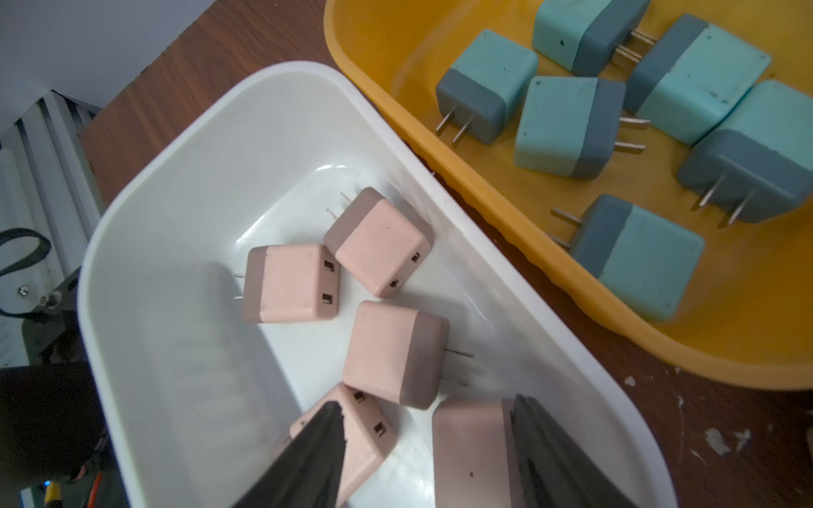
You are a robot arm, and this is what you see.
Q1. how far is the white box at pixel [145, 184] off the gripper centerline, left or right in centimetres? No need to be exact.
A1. Left by 14 cm

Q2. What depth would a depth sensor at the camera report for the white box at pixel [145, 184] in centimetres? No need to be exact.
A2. 14 cm

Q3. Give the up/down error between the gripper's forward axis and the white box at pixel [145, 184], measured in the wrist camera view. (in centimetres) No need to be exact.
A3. Up by 5 cm

